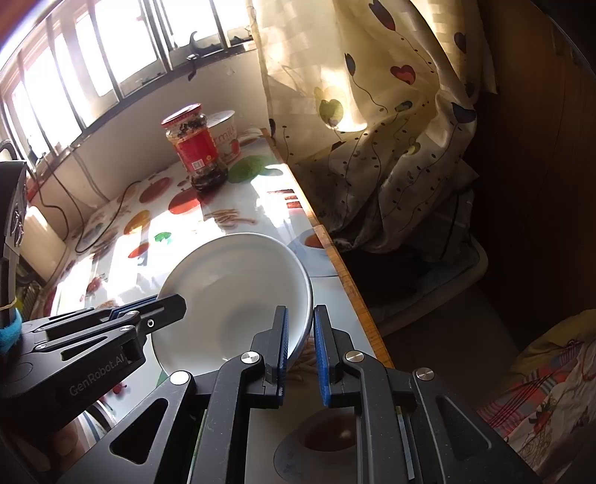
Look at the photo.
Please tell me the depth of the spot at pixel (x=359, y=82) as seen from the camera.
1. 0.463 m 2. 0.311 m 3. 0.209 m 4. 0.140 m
2
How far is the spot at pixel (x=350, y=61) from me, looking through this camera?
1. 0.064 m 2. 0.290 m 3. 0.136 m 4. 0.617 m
2
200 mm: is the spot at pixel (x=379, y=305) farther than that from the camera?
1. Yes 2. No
1
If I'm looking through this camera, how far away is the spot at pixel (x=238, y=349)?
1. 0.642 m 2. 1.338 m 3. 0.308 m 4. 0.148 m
4
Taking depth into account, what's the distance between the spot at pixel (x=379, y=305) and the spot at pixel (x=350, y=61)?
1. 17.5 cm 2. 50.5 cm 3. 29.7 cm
2
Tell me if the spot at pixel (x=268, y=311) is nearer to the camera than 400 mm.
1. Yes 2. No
1
